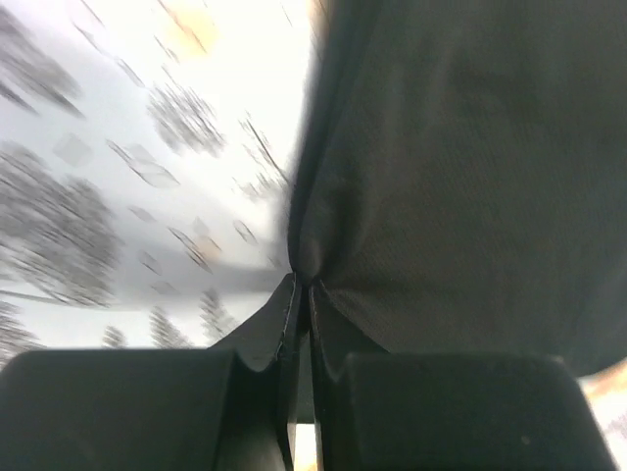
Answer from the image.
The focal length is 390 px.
**Question:** Please report the distance between the lens and point column 199, row 319. No need to be exact.
**Answer:** 149 millimeters.

**Question:** Please report the distance between the lens and point column 512, row 292. No need to be exact.
**Answer:** 191 millimeters.

**Question:** Please report the distance between the lens and point column 342, row 248. No need to be exact.
**Answer:** 145 millimeters.

**Question:** Please report the distance between the lens and point column 273, row 93. No need to be exact.
**Answer:** 112 millimeters.

**Question:** Please report the distance between the lens and point column 468, row 237. No need to be exact.
**Answer:** 162 millimeters.

